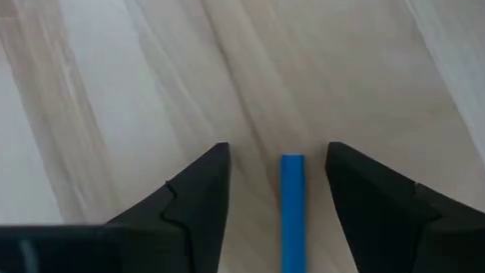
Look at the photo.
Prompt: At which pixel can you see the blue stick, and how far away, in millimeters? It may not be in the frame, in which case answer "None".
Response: (291, 214), 102 mm

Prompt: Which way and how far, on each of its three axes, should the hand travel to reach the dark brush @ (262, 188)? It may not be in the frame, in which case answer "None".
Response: None

